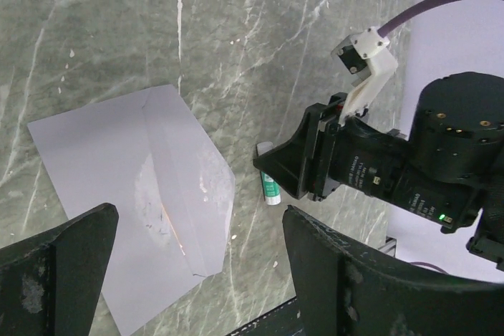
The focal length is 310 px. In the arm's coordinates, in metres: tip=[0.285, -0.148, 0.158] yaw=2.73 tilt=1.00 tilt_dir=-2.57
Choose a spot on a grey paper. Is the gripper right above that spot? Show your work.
Grey paper: at (123, 165)
Where the gripper would land: (89, 178)
Gap right in the image ≈ 0.031 m
Gap up in the image ≈ 0.010 m
Image right, in the arm's axes = (cos(yaw), sin(yaw)) = (cos(2.73), sin(2.73)) = (-0.916, 0.400)
Image up, in the arm's axes = (-sin(yaw), cos(yaw)) = (-0.400, -0.916)
Move = gap right * image right + gap up * image up = 0.031 * (-0.916, 0.400) + 0.010 * (-0.400, -0.916) = (-0.032, 0.003) m
Target = tip + move = (0.285, -0.148) + (-0.032, 0.003) = (0.253, -0.145) m
Distance to move = sqrt((-0.032)^2 + 0.003^2) = 0.032 m
Lined up (within 0.02 m)? 0.032 >= 0.02, so no
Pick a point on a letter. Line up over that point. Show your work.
Letter: at (170, 226)
Where the gripper would land: (89, 178)
Gap right in the image ≈ 0.081 m
Gap up in the image ≈ -0.056 m
Image right, in the arm's axes = (cos(yaw), sin(yaw)) = (cos(2.73), sin(2.73)) = (-0.916, 0.400)
Image up, in the arm's axes = (-sin(yaw), cos(yaw)) = (-0.400, -0.916)
Move = gap right * image right + gap up * image up = 0.081 * (-0.916, 0.400) + (-0.056) * (-0.400, -0.916) = (-0.052, 0.084) m
Target = tip + move = (0.285, -0.148) + (-0.052, 0.084) = (0.233, -0.064) m
Distance to move = sqrt((-0.052)^2 + 0.084^2) = 0.099 m
Lined up to begin with (within 0.02 m)? 0.099 >= 0.02, so no
